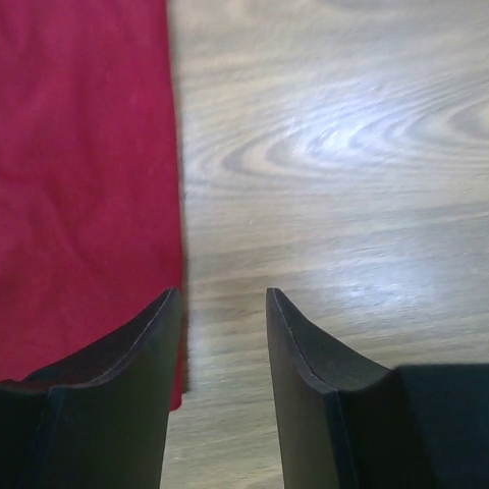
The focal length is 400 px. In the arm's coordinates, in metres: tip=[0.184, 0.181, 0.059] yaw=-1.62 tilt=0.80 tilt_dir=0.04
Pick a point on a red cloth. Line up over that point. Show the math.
Red cloth: at (46, 226)
Going straight down, the gripper lands at: (235, 278)
Gap right in the image ~ -0.093 m
Gap up in the image ~ 0.026 m
Image right, in the arm's axes = (cos(yaw), sin(yaw)) = (cos(-1.62), sin(-1.62)) = (-0.049, -0.999)
Image up, in the arm's axes = (-sin(yaw), cos(yaw)) = (0.999, -0.049)
Move = gap right * image right + gap up * image up = -0.093 * (-0.049, -0.999) + 0.026 * (0.999, -0.049) = (0.031, 0.092) m
New position = tip + move = (0.184, 0.181) + (0.031, 0.092) = (0.215, 0.273) m
Length of the move = sqrt(0.031**2 + 0.092**2) = 0.097 m
Lined up before moving (within 0.02 m)? 0.097 >= 0.02, so no
